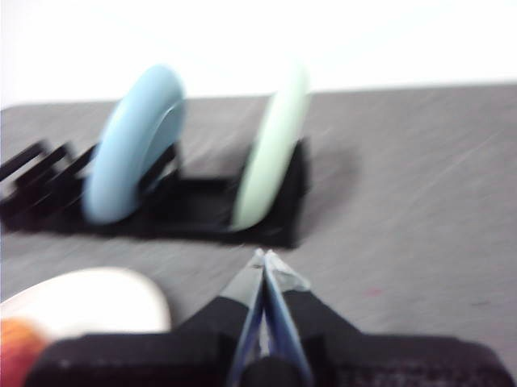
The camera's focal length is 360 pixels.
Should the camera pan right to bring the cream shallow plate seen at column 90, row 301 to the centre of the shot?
no
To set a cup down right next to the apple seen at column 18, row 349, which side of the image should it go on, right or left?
left
